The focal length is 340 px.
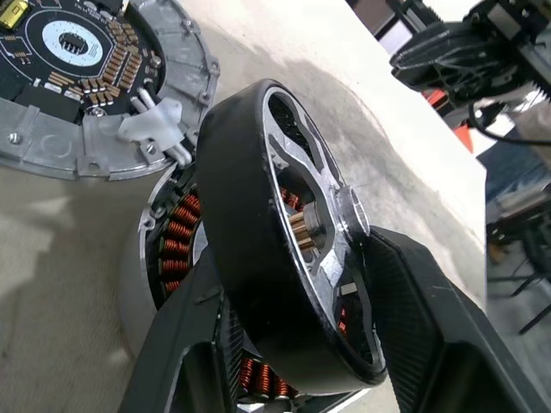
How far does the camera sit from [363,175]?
27.3 centimetres

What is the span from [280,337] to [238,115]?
0.047 metres

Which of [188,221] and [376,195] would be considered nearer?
[188,221]

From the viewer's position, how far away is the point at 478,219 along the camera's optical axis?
15.51 inches

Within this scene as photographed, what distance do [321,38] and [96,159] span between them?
31.3 cm

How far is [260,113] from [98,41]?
0.381 ft

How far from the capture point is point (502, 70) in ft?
0.598

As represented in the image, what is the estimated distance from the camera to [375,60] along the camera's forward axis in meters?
0.458

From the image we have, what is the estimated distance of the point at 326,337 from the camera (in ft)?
0.209

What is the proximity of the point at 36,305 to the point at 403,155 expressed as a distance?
0.332m

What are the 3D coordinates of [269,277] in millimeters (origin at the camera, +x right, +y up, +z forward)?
(-1, -13, 63)

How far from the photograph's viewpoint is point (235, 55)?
236mm

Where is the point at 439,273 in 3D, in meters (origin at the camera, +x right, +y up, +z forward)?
(0.034, -0.013, 0.070)

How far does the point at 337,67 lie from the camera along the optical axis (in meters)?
0.352

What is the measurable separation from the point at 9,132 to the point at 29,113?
0.035 feet

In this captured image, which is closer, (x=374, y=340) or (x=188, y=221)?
(x=374, y=340)

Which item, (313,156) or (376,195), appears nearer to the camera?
(313,156)

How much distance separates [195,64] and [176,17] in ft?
0.102

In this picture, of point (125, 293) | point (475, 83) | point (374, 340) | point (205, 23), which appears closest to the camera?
point (374, 340)

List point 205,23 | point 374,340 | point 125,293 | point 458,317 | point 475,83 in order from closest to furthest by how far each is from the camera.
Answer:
point 458,317, point 374,340, point 125,293, point 475,83, point 205,23

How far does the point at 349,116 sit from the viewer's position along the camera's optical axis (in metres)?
0.312

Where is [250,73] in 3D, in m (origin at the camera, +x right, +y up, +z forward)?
(-0.018, 0.094, 0.236)

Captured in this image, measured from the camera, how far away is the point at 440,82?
0.171 m
